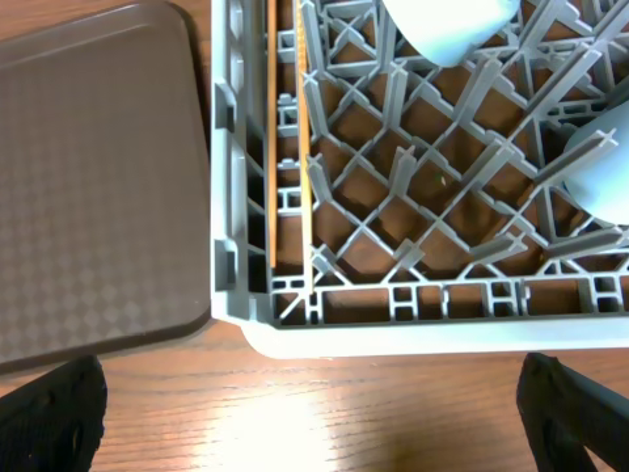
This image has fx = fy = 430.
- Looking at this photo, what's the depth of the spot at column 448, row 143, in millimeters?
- Roughly 328 mm.
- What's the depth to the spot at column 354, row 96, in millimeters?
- The spot at column 354, row 96 sits about 328 mm away.
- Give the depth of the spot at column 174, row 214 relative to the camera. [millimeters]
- Around 344 mm.
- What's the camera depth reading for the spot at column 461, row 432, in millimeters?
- Its depth is about 297 mm.
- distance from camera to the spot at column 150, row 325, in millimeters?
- Maybe 332 mm.
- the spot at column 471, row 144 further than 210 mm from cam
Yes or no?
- yes
